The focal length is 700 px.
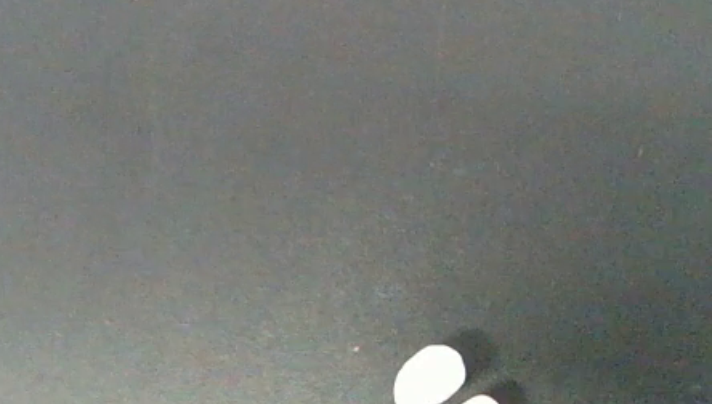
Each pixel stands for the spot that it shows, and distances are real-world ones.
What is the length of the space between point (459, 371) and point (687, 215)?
6.9 centimetres

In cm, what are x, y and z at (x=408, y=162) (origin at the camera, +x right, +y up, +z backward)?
(1.5, 1.2, -20.5)

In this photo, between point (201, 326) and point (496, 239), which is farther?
point (201, 326)

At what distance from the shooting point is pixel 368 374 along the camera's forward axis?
0.192 metres

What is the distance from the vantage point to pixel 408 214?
7.91 inches

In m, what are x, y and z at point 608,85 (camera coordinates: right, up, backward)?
(0.069, 0.032, -0.191)

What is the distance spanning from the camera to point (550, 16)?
20.3cm

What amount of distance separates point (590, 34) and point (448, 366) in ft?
0.329

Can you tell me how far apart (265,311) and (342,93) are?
0.072 meters

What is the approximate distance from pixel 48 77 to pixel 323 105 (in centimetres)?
12.2

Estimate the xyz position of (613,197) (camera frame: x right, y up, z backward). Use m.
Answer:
(0.067, 0.001, -0.183)

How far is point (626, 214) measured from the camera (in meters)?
0.181

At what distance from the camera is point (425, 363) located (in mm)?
181

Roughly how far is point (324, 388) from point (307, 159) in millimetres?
70

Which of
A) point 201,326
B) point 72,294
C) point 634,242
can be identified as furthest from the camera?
point 72,294

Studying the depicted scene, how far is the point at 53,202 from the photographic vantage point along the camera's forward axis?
0.817ft

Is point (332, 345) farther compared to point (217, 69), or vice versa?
point (217, 69)

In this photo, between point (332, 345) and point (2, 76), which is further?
point (2, 76)

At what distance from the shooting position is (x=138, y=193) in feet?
0.777

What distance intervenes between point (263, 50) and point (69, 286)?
105mm

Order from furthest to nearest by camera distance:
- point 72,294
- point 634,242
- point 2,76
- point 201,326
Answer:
point 2,76
point 72,294
point 201,326
point 634,242

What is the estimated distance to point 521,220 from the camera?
189 mm

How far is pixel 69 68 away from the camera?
0.871 ft
